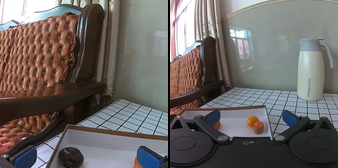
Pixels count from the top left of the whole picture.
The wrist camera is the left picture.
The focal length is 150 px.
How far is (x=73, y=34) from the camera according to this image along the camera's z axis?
0.572 meters

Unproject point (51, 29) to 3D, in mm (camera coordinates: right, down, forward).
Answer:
(-139, -242, 634)

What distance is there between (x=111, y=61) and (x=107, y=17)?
20.0 cm

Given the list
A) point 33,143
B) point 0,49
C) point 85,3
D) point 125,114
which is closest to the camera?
point 33,143

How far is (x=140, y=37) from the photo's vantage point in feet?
1.977

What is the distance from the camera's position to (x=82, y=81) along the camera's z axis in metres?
0.587

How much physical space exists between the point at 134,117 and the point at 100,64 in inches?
11.23

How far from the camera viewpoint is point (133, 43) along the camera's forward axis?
62.3cm

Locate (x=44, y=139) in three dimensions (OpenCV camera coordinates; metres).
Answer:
(-0.133, 0.180, 0.473)

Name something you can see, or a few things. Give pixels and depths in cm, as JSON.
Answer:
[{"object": "box", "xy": [128, 134], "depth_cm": 28.5}]

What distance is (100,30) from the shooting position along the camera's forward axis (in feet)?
2.066

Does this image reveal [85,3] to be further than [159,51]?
Yes

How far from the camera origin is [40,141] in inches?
18.22

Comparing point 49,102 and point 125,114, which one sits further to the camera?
point 125,114

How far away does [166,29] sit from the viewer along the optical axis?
0.533 m

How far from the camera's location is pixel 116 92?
694 mm

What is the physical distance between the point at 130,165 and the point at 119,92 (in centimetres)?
46.1

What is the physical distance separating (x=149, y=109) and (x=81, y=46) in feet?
1.173
